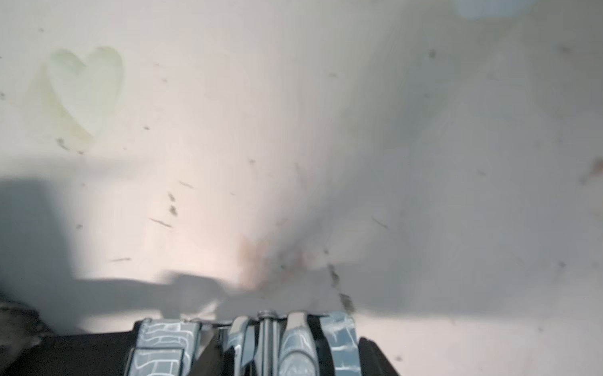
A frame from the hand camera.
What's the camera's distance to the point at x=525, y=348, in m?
0.111
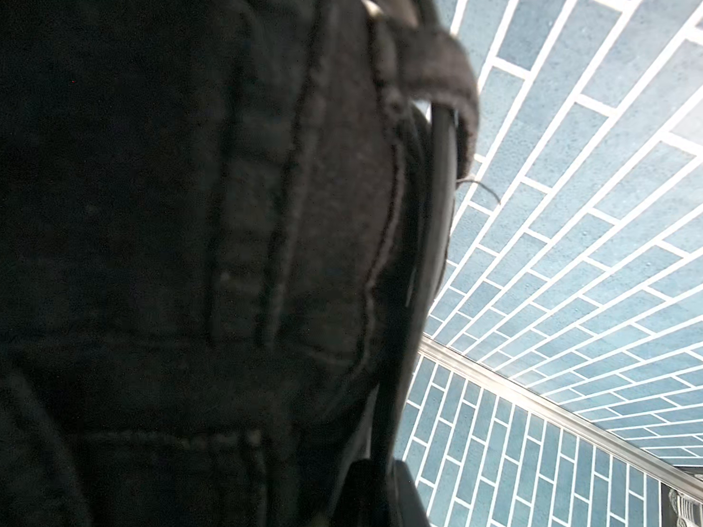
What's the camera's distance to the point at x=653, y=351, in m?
0.446
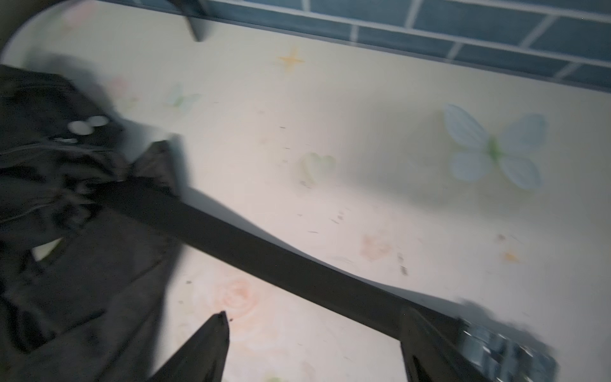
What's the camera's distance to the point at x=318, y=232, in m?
0.230
